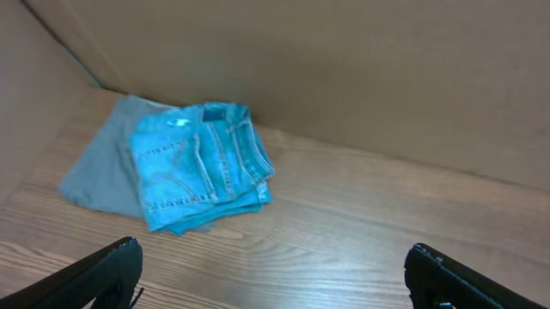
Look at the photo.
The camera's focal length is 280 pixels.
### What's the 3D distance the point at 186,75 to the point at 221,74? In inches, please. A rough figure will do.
about 3 inches

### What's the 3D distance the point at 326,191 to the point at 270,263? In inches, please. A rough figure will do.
about 7 inches

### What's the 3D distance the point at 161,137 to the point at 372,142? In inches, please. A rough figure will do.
about 17 inches

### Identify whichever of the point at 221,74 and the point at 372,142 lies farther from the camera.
the point at 372,142

